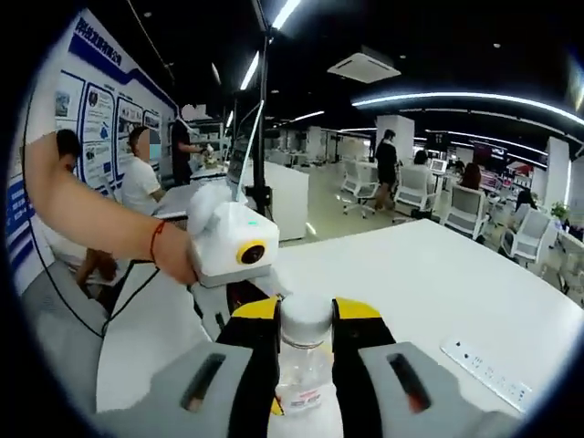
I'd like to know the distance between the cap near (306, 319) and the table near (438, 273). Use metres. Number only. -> 0.50
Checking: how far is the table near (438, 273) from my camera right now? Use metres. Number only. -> 0.41
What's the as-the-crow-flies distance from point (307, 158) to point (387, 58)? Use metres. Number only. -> 3.54
